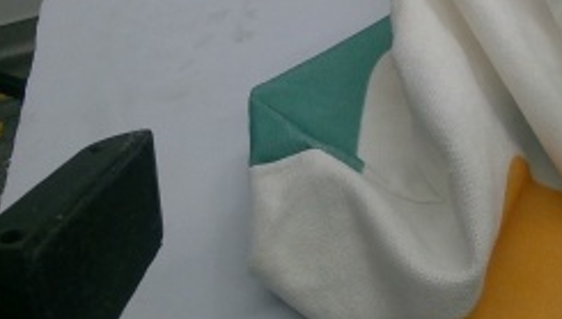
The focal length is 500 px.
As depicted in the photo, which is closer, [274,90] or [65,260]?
[65,260]

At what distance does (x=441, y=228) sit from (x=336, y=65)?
3.28 inches

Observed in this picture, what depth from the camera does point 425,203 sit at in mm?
169

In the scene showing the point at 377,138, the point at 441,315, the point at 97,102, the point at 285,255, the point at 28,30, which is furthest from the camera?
the point at 28,30

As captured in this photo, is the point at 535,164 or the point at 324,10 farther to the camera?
the point at 324,10

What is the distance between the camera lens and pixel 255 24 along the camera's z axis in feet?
0.943

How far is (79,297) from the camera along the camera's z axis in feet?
0.242

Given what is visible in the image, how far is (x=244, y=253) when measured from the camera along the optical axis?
0.615 feet

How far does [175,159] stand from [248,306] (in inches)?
3.14

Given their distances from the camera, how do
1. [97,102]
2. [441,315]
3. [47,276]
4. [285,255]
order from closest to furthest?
[47,276] → [441,315] → [285,255] → [97,102]

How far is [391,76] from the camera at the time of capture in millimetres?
197

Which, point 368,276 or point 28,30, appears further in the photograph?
point 28,30

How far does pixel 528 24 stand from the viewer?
0.160m

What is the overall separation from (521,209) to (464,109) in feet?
0.154

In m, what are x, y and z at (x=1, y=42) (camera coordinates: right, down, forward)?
(-0.761, -0.323, 1.409)

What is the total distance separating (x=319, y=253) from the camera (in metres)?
0.153

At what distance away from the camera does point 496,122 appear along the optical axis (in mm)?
158

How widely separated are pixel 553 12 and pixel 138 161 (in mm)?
145

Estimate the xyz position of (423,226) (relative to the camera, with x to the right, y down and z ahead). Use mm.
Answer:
(44, 20, 152)

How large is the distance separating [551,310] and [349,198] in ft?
0.222

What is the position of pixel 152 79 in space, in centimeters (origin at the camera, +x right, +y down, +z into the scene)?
(-6.7, -4.3, 26.7)

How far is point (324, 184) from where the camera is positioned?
0.158 meters

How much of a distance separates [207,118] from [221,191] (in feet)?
0.152
